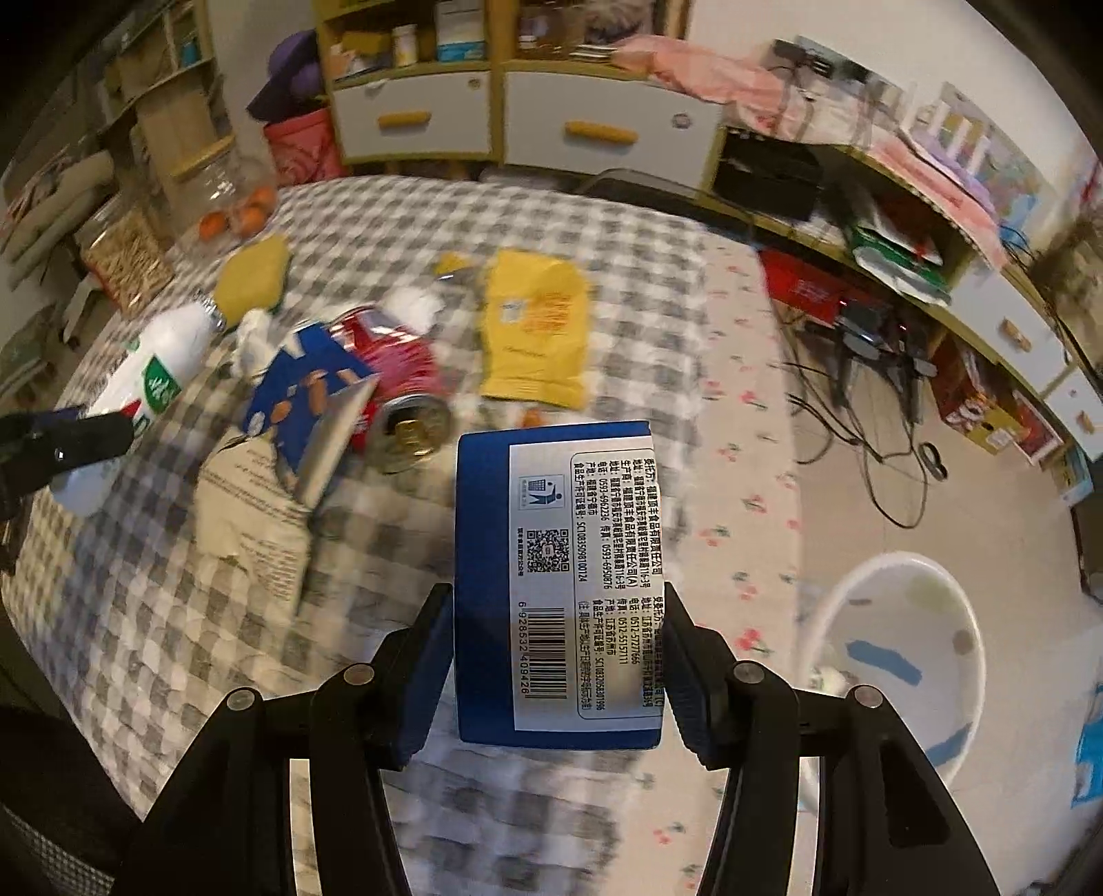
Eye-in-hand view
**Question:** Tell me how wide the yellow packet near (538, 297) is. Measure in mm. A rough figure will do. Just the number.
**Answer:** 61

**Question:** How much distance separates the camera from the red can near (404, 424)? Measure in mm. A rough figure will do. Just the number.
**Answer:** 185

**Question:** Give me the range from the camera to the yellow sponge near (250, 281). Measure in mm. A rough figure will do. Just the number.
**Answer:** 229

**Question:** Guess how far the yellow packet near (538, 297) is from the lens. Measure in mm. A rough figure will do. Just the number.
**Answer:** 240

